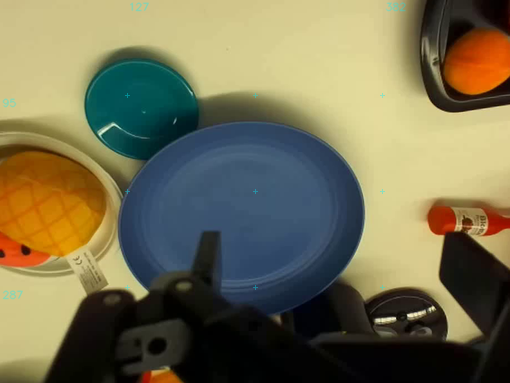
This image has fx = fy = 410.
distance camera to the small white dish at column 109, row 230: 43.3 cm
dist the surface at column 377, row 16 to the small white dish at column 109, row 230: 33.3 cm
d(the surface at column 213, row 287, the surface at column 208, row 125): 27.9 cm
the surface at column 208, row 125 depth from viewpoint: 39.1 cm
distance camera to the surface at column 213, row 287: 12.9 cm
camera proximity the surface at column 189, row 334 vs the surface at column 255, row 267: the surface at column 189, row 334
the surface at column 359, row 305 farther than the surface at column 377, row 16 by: 12.4 cm
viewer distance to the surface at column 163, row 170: 38.6 cm
